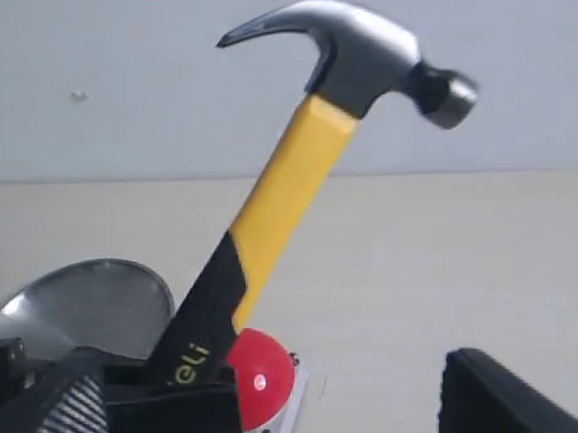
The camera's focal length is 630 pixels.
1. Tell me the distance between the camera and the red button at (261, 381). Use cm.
47.5 centimeters.
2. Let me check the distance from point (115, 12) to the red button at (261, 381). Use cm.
40.1 centimeters.
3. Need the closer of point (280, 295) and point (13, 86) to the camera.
Point (280, 295).
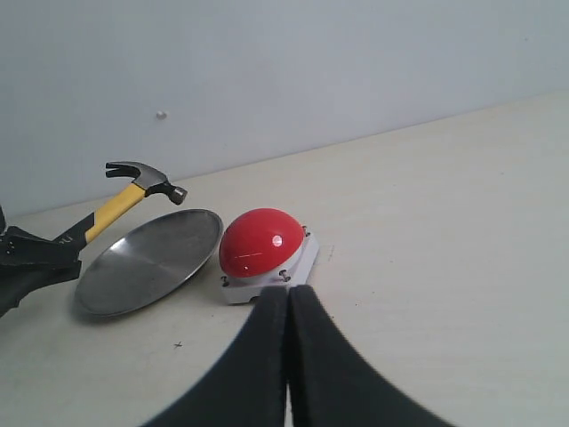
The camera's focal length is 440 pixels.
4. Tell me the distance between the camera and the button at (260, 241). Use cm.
42.5 centimeters.
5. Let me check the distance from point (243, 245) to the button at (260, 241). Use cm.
1.8 centimeters.
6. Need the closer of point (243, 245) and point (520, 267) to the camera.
Point (520, 267).
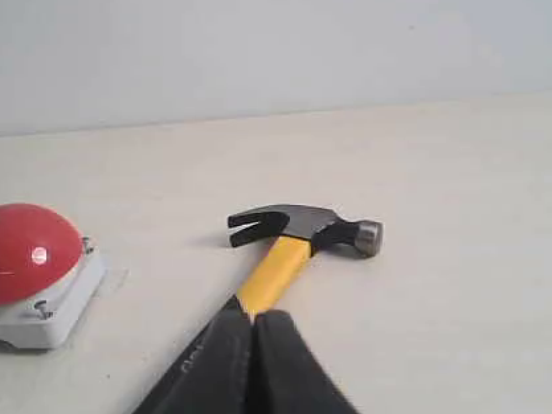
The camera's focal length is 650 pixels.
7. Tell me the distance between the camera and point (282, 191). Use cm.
56.8 centimeters.
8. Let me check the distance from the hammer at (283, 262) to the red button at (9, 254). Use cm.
17.5 centimeters.
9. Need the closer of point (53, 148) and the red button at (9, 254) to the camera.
The red button at (9, 254).
